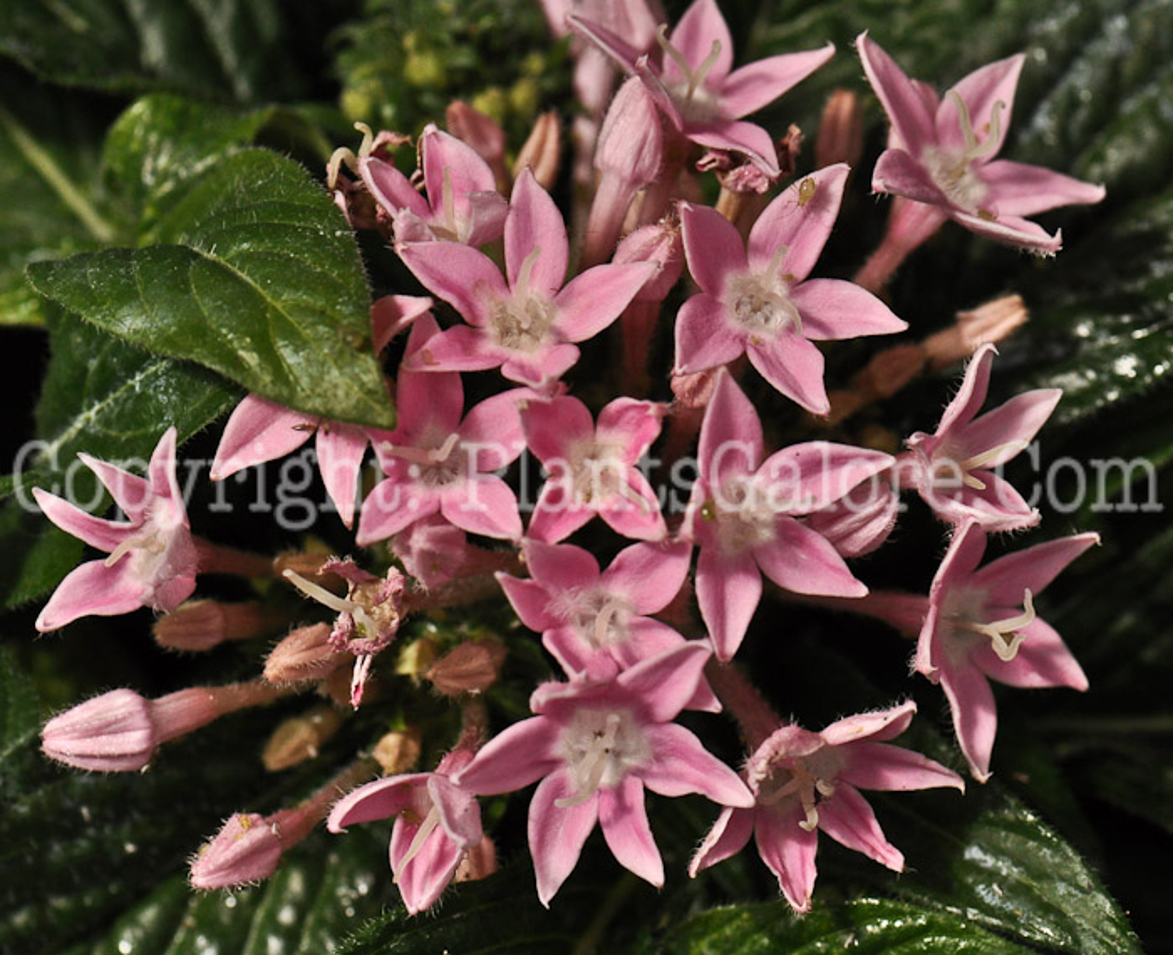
Prompt: What depth does the camera see the pale pink petal @ (x=558, y=831) at? Measure in metres.
Response: Approximately 0.078m.

Prompt: If I'm looking through this camera, how far away is the green leaf @ (x=243, y=290)? Measure in metres.
Response: Approximately 0.077m.

Prompt: Need depth of the pink flower bud @ (x=103, y=734) from the camera. Measure in metres.
Response: Approximately 0.079m.

Prompt: Along the viewing direction, how far away is the unopened flower bud @ (x=976, y=330)? Measure in metres.
Response: Approximately 0.091m.

